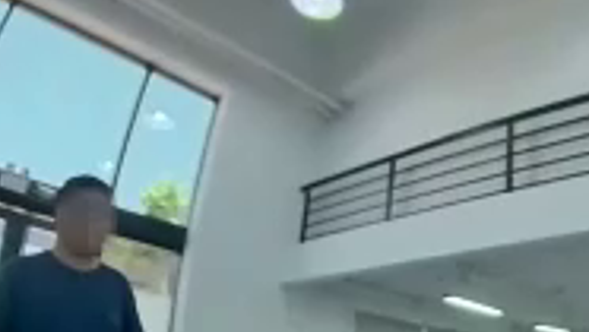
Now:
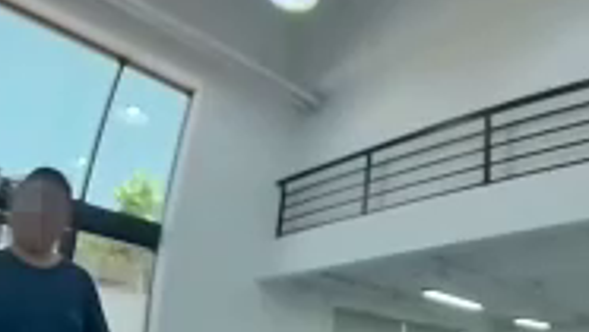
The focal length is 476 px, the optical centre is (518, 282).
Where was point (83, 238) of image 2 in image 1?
[111, 241]
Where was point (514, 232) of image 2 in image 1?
[536, 239]
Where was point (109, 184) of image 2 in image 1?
[135, 188]
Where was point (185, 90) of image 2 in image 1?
[211, 96]
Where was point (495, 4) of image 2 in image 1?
[517, 13]
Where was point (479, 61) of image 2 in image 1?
[502, 69]
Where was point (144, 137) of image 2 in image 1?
[170, 142]
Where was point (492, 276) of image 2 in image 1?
[513, 282]
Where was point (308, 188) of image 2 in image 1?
[332, 193]
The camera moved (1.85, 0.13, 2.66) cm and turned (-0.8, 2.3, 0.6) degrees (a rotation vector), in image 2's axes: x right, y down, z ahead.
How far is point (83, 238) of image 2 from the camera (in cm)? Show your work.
In image 1: (111, 241)
Lens distortion: too large to triangulate
Estimated depth ≈ 386.9 cm
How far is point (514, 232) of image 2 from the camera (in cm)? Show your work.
In image 1: (536, 239)
Lens distortion: small
Corrected for the turn = (536, 239) rotated by (0.8, -2.3, -0.6) degrees = (516, 232)
Disparity in x = 516 - 514 = 2 px, too small to triangulate
Estimated depth ≈ 408.9 cm
